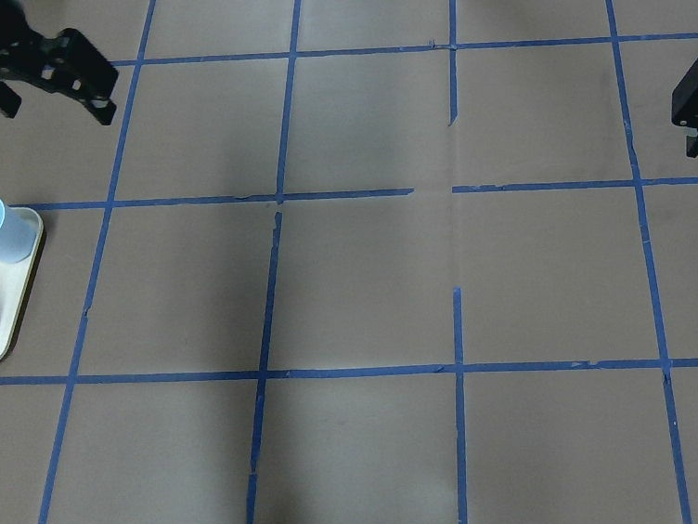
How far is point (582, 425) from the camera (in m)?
0.750
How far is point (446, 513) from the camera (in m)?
0.717
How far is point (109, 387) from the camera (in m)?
0.799
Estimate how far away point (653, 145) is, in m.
0.898
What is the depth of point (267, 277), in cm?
84.4
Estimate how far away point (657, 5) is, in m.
0.993
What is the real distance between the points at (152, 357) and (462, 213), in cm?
43.0
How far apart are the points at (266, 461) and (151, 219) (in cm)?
36.6
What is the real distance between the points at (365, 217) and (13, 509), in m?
0.527
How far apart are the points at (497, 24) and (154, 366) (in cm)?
67.6
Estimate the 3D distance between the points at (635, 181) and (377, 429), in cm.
46.0
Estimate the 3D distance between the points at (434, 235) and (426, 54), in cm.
29.5
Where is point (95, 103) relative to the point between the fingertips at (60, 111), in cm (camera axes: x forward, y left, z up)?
-3.4, -4.9, 0.2
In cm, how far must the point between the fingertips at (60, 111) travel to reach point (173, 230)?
32.1
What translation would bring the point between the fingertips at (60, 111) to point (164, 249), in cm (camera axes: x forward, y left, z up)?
28.8, 2.9, -14.6
